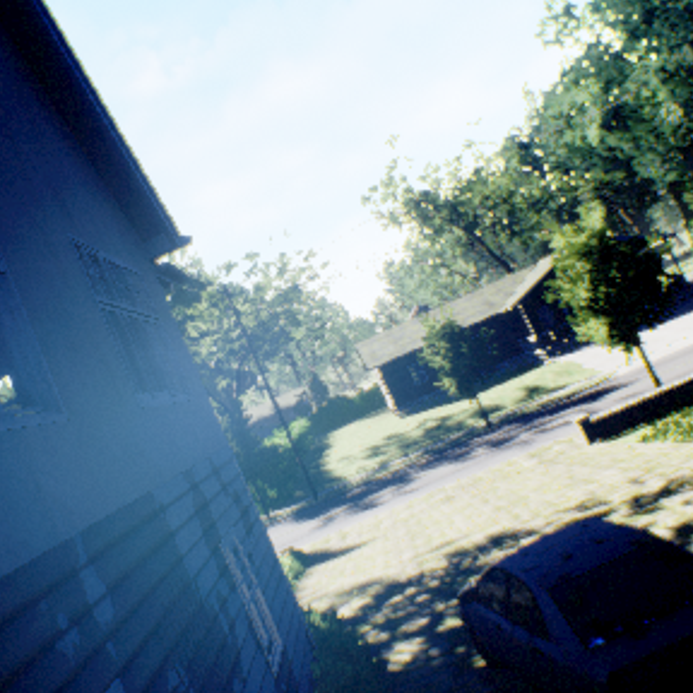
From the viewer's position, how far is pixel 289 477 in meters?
44.3

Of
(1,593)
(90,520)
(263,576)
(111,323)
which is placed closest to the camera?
(1,593)

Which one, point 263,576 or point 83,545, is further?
point 263,576

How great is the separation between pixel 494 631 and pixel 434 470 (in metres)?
25.1

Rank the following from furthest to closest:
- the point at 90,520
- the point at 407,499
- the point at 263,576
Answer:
the point at 407,499 → the point at 263,576 → the point at 90,520

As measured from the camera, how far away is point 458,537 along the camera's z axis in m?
18.1

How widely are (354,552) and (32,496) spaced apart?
64.5 feet

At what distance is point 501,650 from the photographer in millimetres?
9342

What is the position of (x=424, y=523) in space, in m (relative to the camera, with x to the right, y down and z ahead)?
(2.16, 5.23, 23.51)

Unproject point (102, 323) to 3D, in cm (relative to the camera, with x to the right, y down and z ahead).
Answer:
(-262, -24, 789)

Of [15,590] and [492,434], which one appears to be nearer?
[15,590]

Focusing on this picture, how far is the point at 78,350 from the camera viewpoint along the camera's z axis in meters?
6.78

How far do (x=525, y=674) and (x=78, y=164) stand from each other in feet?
27.1

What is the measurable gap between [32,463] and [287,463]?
43035 millimetres

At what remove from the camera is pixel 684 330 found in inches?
1737

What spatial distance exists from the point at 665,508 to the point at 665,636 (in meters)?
7.55

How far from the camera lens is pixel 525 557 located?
29.3 ft

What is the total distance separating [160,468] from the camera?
7.75m

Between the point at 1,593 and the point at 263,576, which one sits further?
the point at 263,576

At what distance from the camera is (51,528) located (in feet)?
15.8

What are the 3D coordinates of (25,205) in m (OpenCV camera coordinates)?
(-3.10, -1.35, 7.02)

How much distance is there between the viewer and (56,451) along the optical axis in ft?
17.6

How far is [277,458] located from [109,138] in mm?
34852
